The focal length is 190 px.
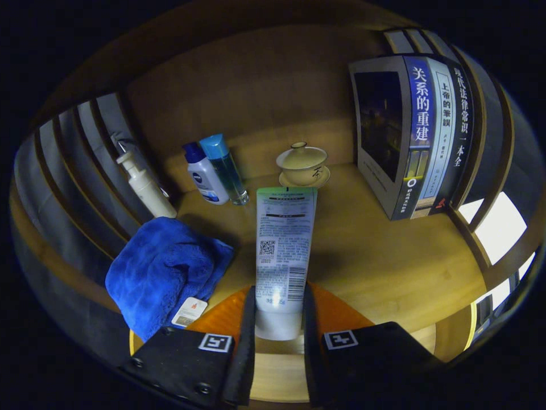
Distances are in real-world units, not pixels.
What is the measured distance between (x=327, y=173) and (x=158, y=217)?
0.310m

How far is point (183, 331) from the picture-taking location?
5.9 cm

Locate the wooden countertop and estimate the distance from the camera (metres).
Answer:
[382, 256], 0.198 metres

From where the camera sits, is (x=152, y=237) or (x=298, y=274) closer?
(x=298, y=274)

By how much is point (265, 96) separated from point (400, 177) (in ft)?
0.907

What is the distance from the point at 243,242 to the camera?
0.278 m

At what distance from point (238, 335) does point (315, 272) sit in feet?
0.522

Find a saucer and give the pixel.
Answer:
(305,183)

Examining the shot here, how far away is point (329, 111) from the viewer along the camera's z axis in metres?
0.307

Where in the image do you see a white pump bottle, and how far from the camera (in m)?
[146, 185], 0.301 m

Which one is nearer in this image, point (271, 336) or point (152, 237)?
point (271, 336)

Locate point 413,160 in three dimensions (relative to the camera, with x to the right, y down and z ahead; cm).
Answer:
(16.0, -6.1, 16.3)

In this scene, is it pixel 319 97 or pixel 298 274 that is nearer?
pixel 298 274

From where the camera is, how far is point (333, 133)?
34.1 centimetres

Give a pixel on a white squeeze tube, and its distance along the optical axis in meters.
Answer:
(282, 250), 0.117 meters

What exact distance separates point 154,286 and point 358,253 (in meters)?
0.248

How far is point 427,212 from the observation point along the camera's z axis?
215 mm

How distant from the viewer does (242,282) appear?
22.0 cm

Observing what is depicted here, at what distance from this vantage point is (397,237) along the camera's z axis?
0.211 metres

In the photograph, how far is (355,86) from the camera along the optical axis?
229mm

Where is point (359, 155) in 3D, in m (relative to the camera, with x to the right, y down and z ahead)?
(0.171, -0.115, 0.330)

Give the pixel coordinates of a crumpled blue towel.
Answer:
(163, 270)
